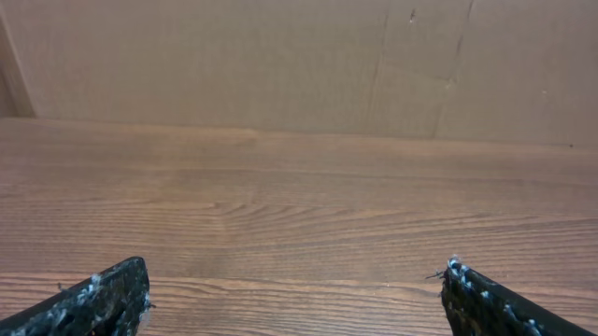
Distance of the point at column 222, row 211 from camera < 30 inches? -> yes
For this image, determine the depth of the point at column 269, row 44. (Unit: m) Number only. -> 0.547
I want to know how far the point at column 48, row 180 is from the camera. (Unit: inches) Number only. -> 16.7
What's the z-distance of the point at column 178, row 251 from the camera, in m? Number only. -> 0.325
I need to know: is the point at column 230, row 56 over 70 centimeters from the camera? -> no
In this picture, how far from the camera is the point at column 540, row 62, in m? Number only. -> 0.569
